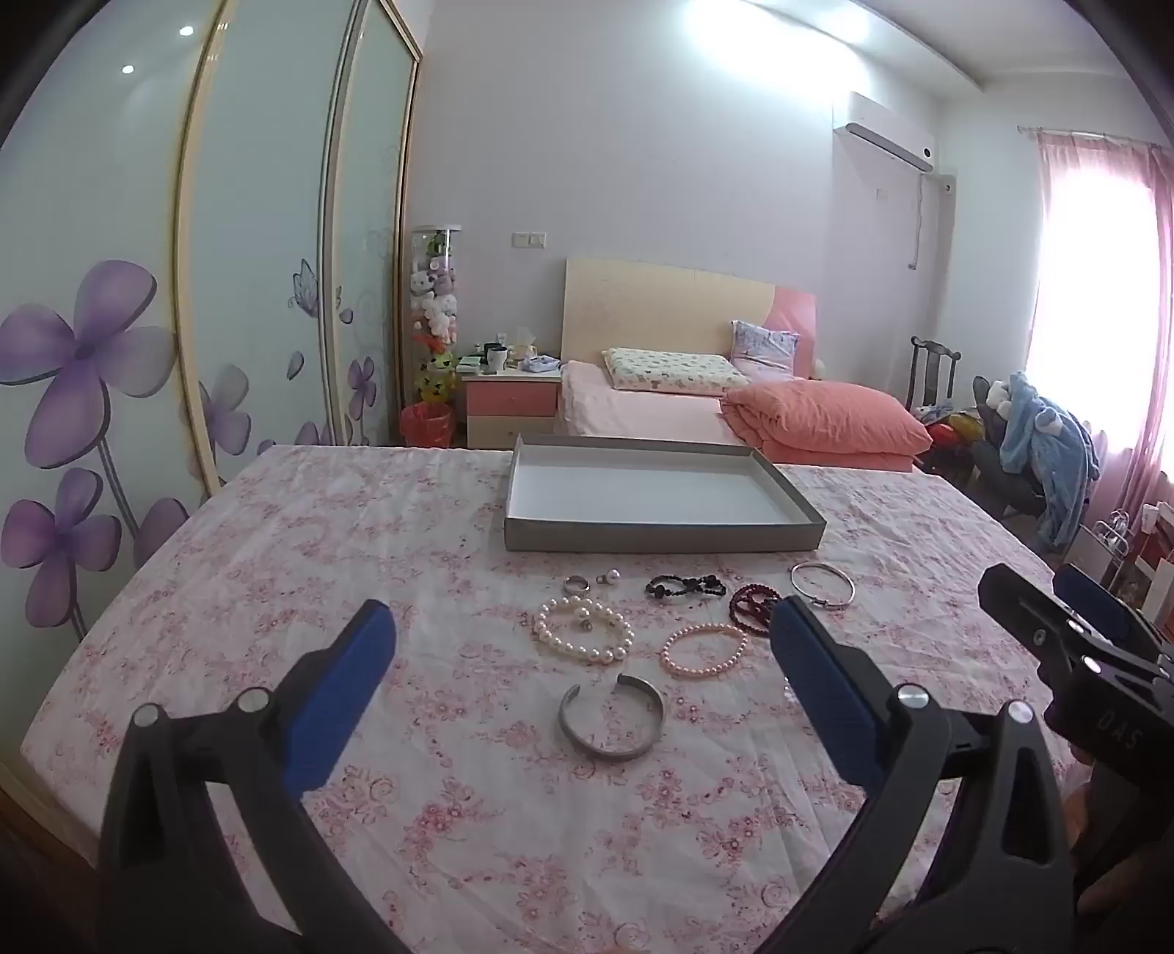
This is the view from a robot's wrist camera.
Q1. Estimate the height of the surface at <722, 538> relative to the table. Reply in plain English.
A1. Its height is 1.9 cm.

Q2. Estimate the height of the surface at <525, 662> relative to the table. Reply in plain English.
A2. Its height is 0.0 cm.

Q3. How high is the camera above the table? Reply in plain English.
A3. The camera is at 24.5 cm.

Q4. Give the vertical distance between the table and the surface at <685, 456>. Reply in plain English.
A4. It's 1.6 cm up.

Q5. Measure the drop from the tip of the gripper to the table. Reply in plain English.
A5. I'd estimate 15.6 cm.

